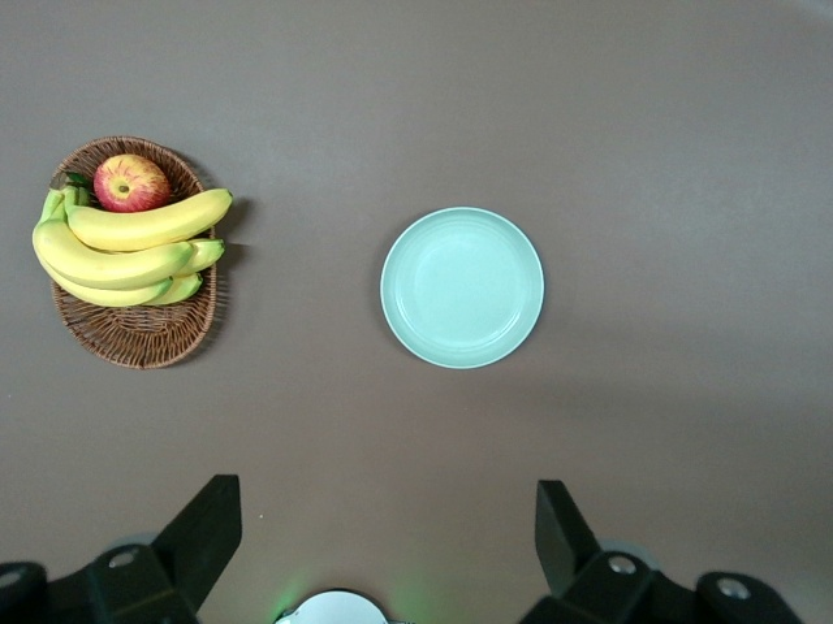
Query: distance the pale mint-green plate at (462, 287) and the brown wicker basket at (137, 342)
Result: 42.4 cm.
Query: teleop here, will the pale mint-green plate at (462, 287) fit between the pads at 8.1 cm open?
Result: No.
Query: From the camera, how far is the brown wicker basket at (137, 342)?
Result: 64.5 cm.
